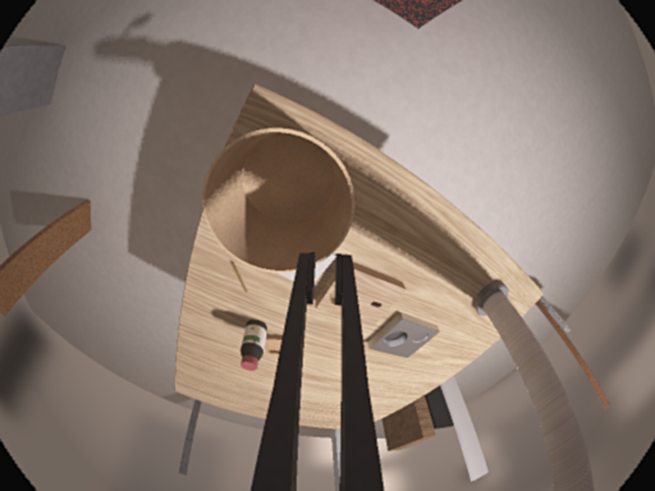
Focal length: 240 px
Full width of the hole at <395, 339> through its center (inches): 2.1
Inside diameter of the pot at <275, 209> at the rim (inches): 5.2
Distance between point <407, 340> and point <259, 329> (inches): 11.9
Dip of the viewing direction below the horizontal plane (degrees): 59
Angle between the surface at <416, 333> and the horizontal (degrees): 4
